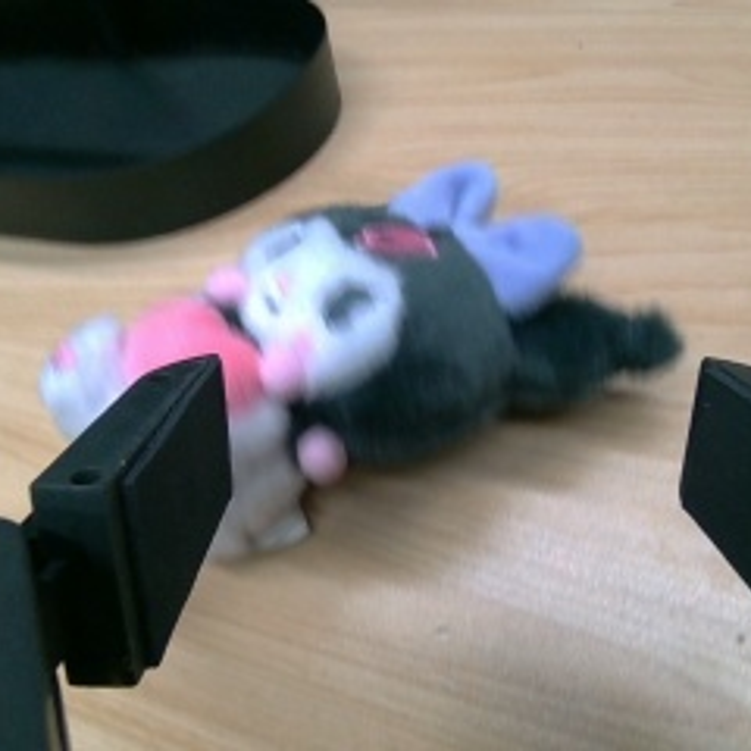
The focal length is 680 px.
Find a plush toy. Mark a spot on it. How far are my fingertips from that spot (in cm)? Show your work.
Where the fingertips would meet: at (453, 414), depth ≈ 11.2 cm
Plush toy: at (392, 326), depth ≈ 13.7 cm
Forward = object depth - fingertip depth = 13.7 - 11.2 = 2.5 cm
Right of the fingertips ≈ -1.0 cm
Down from the fingertips ≈ -1.6 cm
Total distance = √(forward² + right² + down²) = √(2.5² + (-1.0)² + (-1.6)²) = 3.1 cm
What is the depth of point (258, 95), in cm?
30.5
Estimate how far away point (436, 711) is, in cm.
13.1
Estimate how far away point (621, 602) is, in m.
0.139
